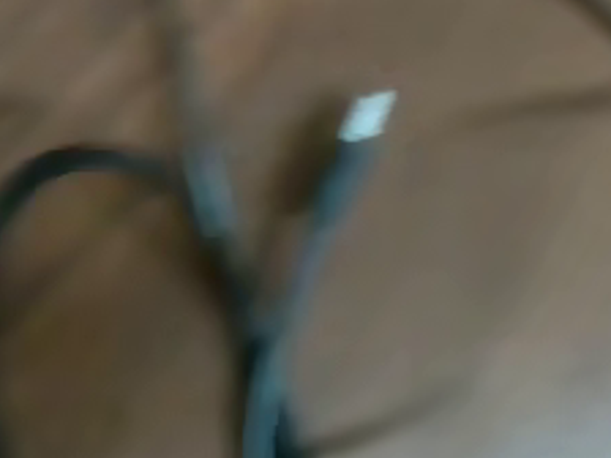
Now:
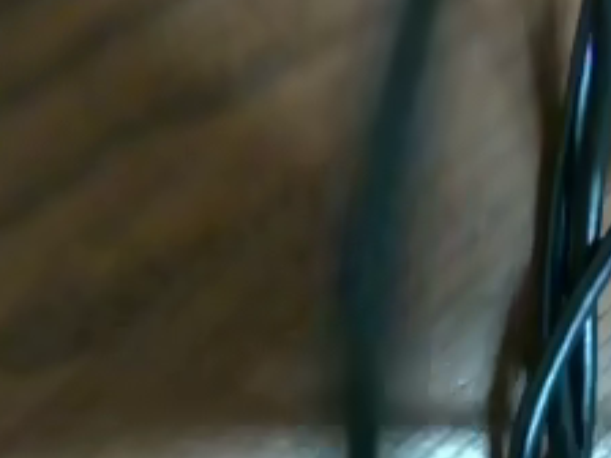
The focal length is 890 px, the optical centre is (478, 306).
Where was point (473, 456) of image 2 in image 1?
out of view
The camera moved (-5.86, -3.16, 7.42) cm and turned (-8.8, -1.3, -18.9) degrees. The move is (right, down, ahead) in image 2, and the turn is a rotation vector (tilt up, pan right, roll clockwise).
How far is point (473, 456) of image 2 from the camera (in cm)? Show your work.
In image 1: out of view, so can't triangulate
Depth by eye ~ 15.1 cm
